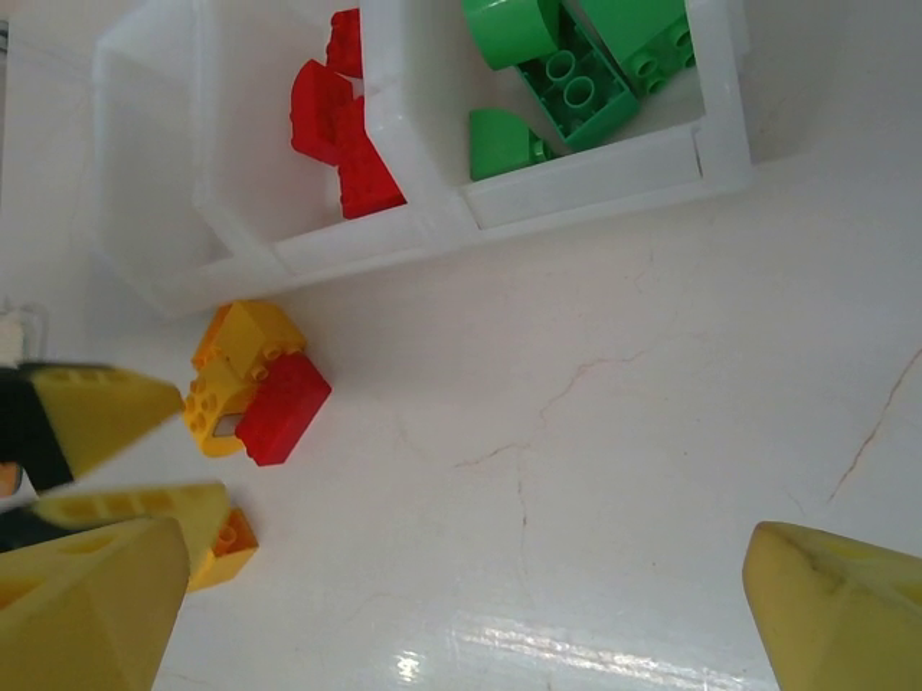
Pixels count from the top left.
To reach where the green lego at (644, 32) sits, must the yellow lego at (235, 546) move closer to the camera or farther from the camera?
Closer.
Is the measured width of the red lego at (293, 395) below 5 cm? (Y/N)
Y.
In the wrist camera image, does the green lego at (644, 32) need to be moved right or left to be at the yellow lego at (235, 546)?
Left.
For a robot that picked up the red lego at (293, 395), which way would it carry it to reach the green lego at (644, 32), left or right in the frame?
Right.
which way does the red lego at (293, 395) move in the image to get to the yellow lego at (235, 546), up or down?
Down.
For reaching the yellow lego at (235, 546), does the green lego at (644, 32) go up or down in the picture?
Down.
